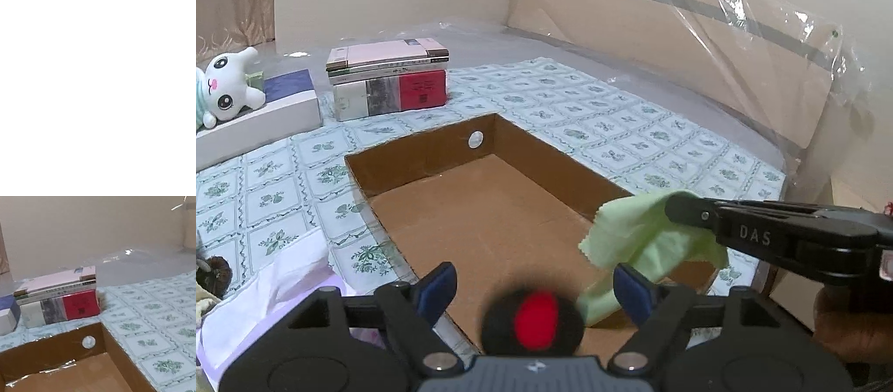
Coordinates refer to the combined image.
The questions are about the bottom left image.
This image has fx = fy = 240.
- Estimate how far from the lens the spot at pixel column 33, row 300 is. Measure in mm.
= 666
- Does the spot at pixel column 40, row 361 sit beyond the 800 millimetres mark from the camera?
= no
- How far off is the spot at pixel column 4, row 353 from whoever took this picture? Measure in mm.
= 405
